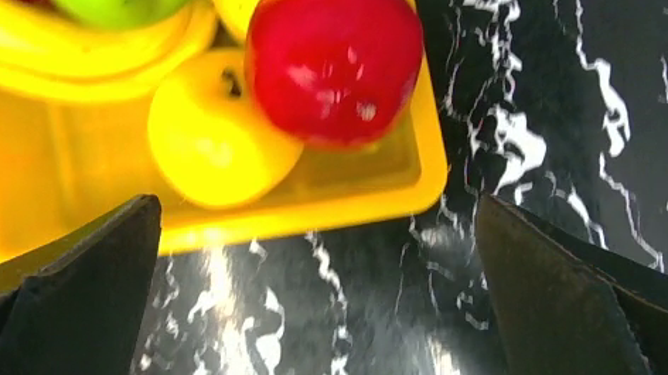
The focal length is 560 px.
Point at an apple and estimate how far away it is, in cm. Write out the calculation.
Pixel: (221, 153)
Edge pixels: (175, 70), (257, 199)
Apparent size = √((257 - 175)² + (199 - 70)²) = 153 px
True size ≈ 7.4 cm
Distance = focal length · true size / apparent size = 560 · 7.4 / 153 = 27.1 cm
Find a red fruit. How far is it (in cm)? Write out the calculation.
Pixel: (334, 36)
Edge pixels: (253, 13), (409, 97)
Apparent size = √((409 - 253)² + (97 - 13)²) = 177 px
True size ≈ 6.9 cm
Distance = focal length · true size / apparent size = 560 · 6.9 / 177 = 21.8 cm
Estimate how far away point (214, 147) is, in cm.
25.4
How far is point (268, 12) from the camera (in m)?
0.21
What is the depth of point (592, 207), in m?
0.30
